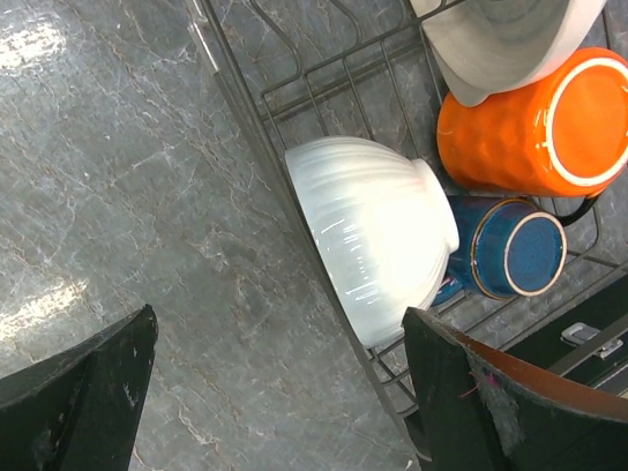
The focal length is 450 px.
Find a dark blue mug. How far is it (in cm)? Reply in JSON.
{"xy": [511, 252], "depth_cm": 25.7}
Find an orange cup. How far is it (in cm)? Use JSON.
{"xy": [553, 136], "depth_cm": 24.5}
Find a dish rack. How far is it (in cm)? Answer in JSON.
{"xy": [293, 87], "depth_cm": 29.9}
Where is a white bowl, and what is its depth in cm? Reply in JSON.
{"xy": [375, 206], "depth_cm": 20.4}
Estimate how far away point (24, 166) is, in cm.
25.8
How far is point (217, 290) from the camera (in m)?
0.311
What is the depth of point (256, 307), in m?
0.324
